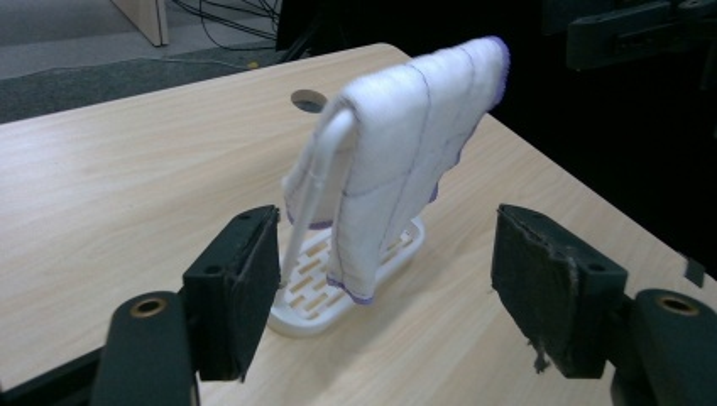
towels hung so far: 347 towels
**If I'm looking through this camera, how far away is the cloth at column 406, row 144, in millimetres? Use a full sentence.**
The scene depth at the cloth at column 406, row 144 is 175 millimetres.

**What's the straight distance from point column 232, row 65 over to the cloth at column 406, row 144, in millimetres? Use a full sentence.**
The distance from point column 232, row 65 to the cloth at column 406, row 144 is 1570 millimetres.

**I need to know which of point column 41, row 46 and point column 107, row 241 is farther from the camera. Use a full sentence.**
Between point column 41, row 46 and point column 107, row 241, the greater distance from the camera belongs to point column 41, row 46.

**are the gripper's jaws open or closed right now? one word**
open

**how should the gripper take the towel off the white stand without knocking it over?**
pinch the fabric and lift gently

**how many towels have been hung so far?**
347 towels

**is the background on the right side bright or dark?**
very dark, almost black

